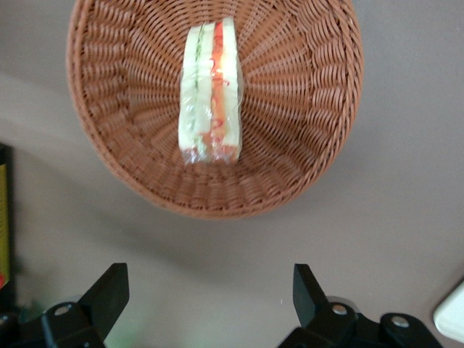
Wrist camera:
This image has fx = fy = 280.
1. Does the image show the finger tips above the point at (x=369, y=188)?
Nope
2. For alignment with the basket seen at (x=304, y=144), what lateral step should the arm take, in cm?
Right 9 centimetres
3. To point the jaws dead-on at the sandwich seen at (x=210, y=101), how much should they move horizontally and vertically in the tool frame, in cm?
Left 1 centimetre / up 10 centimetres
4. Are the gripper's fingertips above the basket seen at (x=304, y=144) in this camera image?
Nope
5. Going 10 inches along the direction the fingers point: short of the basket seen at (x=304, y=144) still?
Nope
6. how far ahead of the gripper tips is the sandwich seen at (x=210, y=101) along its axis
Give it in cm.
Roughly 9 centimetres
